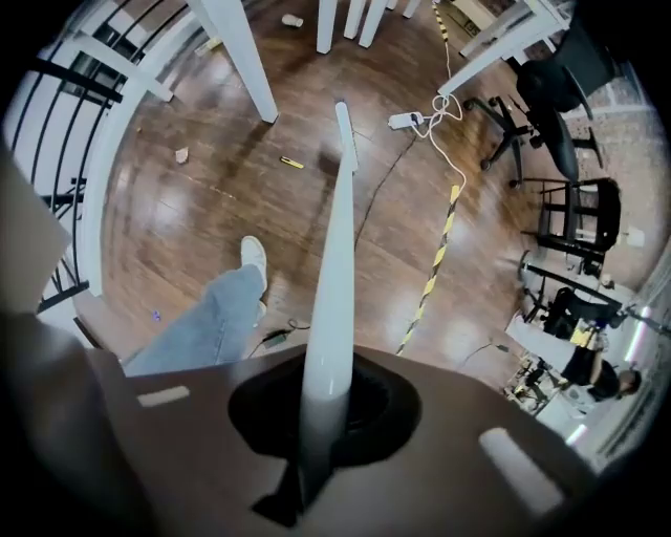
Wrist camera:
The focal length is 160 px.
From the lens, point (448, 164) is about 628 mm away.
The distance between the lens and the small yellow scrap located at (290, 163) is 580 mm.
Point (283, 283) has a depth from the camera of 714 mm.
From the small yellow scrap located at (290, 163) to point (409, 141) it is 558 mm.
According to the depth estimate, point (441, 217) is 701 mm from the camera.
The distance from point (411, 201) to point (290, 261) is 624 mm.
